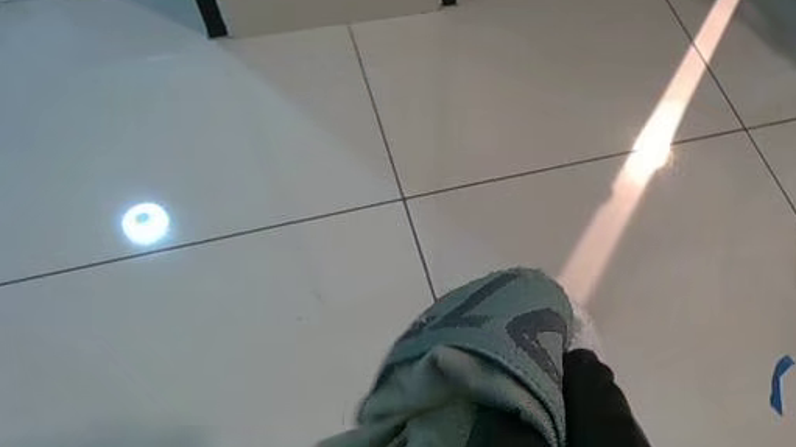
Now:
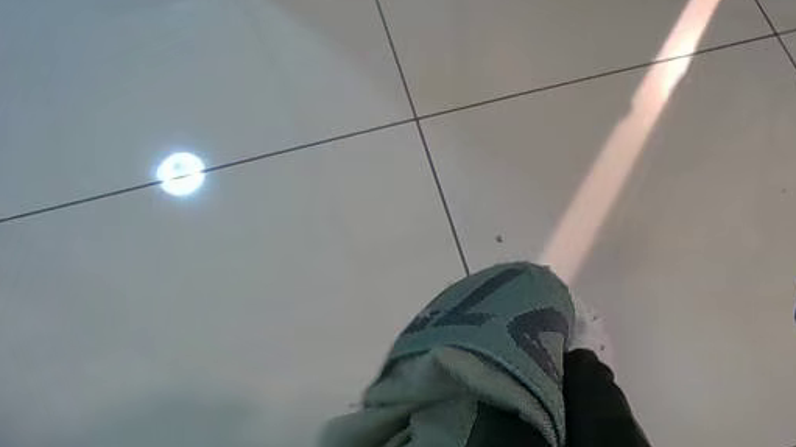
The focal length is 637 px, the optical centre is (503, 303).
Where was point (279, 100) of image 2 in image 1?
[266, 176]
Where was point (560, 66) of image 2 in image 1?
[543, 152]
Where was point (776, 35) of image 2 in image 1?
[745, 129]
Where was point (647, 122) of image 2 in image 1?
[627, 207]
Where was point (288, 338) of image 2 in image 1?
[268, 419]
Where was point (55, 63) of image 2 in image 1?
[37, 130]
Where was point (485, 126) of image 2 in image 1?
[470, 208]
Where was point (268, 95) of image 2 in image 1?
[255, 170]
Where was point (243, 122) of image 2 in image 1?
[229, 196]
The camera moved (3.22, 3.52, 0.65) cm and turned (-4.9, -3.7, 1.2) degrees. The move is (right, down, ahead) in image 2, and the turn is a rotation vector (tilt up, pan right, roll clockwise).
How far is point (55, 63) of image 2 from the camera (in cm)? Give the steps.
In image 1: (37, 130)
Lens distortion: small
With the camera's turn undone = (37, 130) rotated by (4.9, 3.7, -1.2) degrees = (82, 88)
Shift in x = 82 - 55 = 27 px
Pixels from centre = 82 - 503 = -421 px
Depth = (focal length * move right - pixels from centre * move ahead) / shift = (637 * 3.22 - (-421) * 0.65) / 27 = (2051.14 - (-273.65)) / 27 = 2324.79 / 27 = 86.1 cm
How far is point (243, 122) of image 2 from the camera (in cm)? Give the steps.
In image 1: (229, 196)
Lens distortion: small
With the camera's turn undone = (229, 196) rotated by (4.9, 3.7, -1.2) degrees = (269, 148)
Shift in x = 269 - 243 = 26 px
Pixels from centre = 269 - 503 = -234 px
Depth = (focal length * move right - pixels from centre * move ahead) / shift = (637 * 3.22 - (-234) * 0.65) / 26 = (2051.14 - (-152.1)) / 26 = 2203.24 / 26 = 84.7 cm
